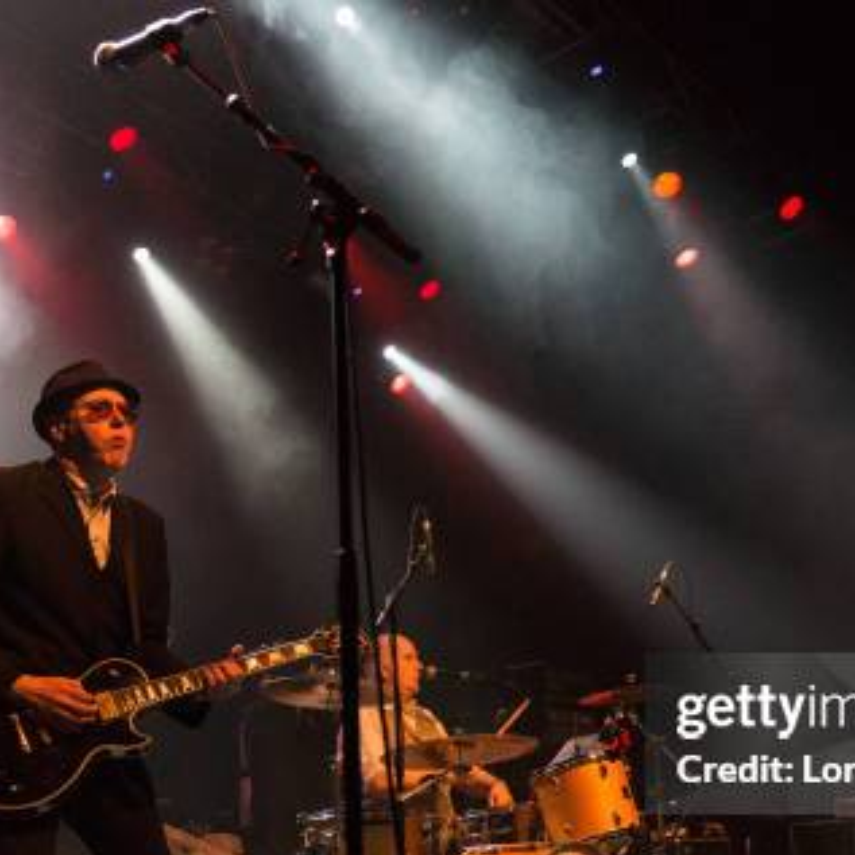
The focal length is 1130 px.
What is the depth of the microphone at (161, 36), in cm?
314.2
